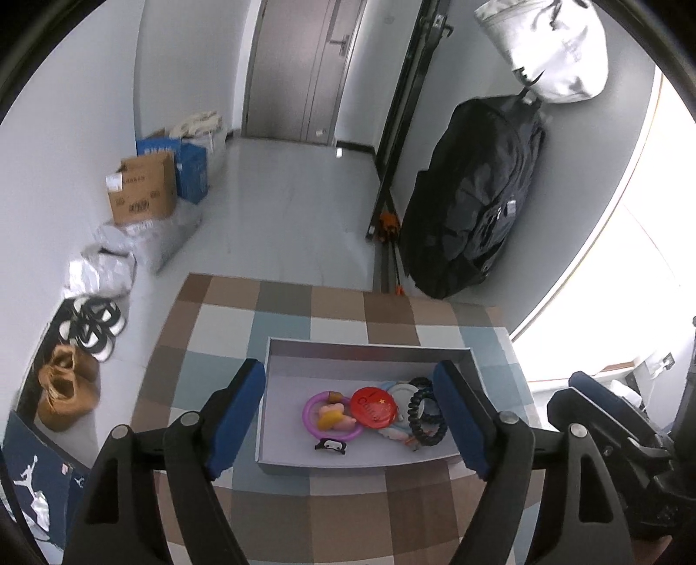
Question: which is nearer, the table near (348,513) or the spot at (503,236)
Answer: The table near (348,513).

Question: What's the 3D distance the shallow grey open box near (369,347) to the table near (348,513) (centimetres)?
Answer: 14.2 centimeters.

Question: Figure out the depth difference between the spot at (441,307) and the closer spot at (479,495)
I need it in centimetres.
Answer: 16.9 centimeters.

